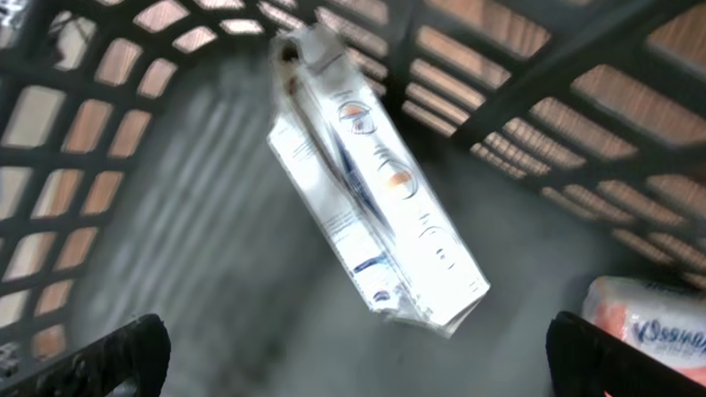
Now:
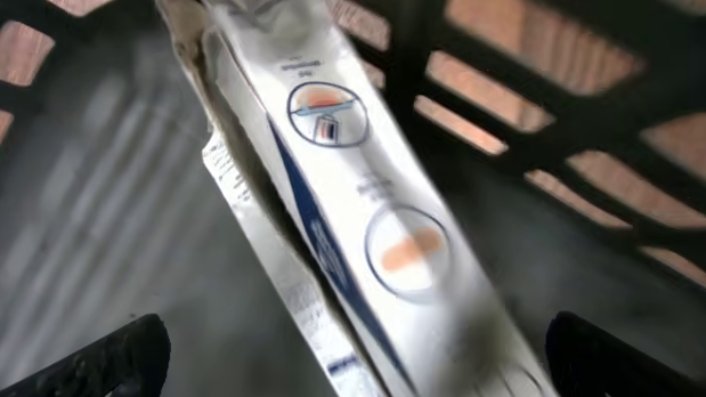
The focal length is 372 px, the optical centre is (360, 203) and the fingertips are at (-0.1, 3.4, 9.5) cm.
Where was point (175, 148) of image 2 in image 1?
[247, 134]
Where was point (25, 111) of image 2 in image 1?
[156, 112]
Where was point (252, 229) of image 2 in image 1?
[303, 187]
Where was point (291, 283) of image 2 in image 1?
[329, 220]
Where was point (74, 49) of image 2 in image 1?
[184, 72]
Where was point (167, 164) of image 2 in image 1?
[242, 145]
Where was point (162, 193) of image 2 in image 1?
[240, 165]
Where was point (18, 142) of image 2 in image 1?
[148, 132]
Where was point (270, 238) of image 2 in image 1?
[322, 184]
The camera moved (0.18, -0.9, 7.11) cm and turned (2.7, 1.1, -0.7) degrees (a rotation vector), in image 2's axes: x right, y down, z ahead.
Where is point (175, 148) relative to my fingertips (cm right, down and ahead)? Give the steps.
Match in image 1: (247, 134)
Lens distortion: small
With the camera's turn undone = (247, 134) rotated by (-2.7, -1.1, 0.7) degrees = (241, 150)
Parallax in x = 241 - 175 = 66 px
Pixels from centre = 241 - 360 = -119 px
Depth = (focal length · move right - pixels from centre · move ahead) / parallax = (372 · 0.18 - (-119) · 7.11) / 66 = (66.96 - (-846.09)) / 66 = 913.05 / 66 = 13.8 cm
Right of the camera = (x - centre x) · depth / focal length = (175 - 360) · 13.8 / 372 = -6.9 cm
Down from the camera = (y - centre y) · depth / focal length = (148 - 203) · 13.8 / 372 = -2.0 cm
Offset = (right, down, depth) - fingertips = (-6.9, -2.0, 13.8) - (-0.1, 3.4, 9.5) = (-6.8, -5.4, 4.3) cm
Between the fingers? no
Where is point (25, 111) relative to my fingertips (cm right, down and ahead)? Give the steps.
Match in image 1: (156, 112)
Lens distortion: small
With the camera's turn undone = (156, 112) rotated by (-2.7, -1.1, 0.7) degrees = (150, 127)
Parallax in x = 150 - 25 = 125 px
Pixels from centre = 150 - 360 = -210 px
Depth = (focal length · move right - pixels from centre · move ahead) / parallax = (372 · 0.18 - (-210) · 7.11) / 125 = (66.96 - (-1493.1)) / 125 = 1560.06 / 125 = 12.5 cm
Right of the camera ≈ -11.4 cm
Down from the camera ≈ -3.2 cm
Offset = (right, down, depth) - fingertips = (-11.4, -3.2, 12.5) - (-0.1, 3.4, 9.5) = (-11.3, -6.6, 3.0) cm
Between the fingers? no
